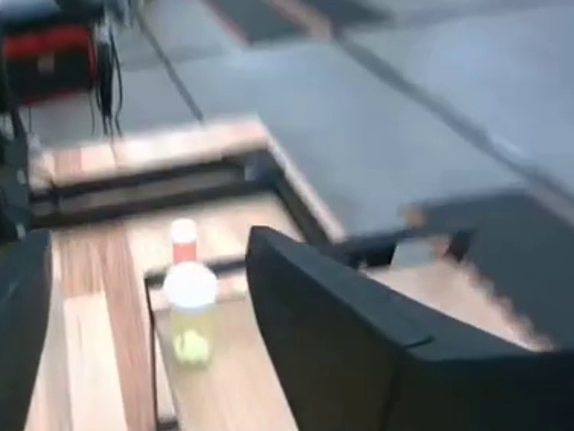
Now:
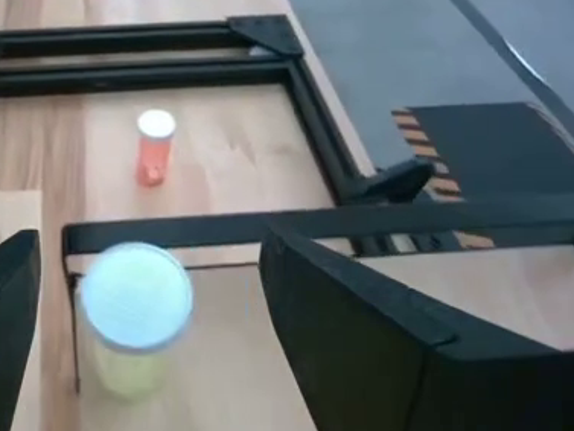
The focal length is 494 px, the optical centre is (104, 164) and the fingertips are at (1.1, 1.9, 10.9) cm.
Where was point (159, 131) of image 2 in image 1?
[185, 236]
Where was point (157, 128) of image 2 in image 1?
[183, 234]
